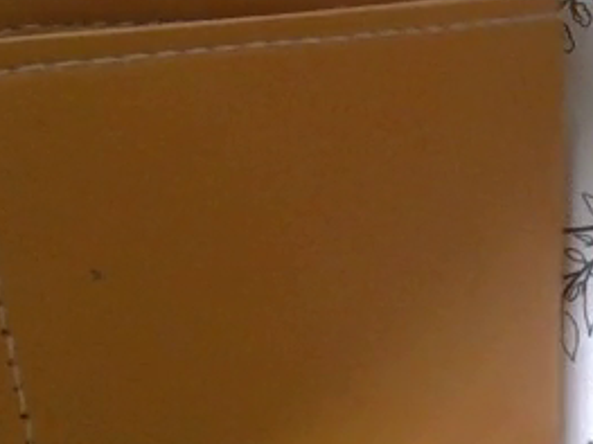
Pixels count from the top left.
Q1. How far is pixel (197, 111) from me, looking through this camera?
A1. 9 centimeters.

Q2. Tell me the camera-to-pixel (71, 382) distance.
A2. 9 centimeters.

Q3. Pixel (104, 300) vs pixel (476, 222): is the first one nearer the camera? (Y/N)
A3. Y.

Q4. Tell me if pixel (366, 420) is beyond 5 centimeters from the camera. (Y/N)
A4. Y.

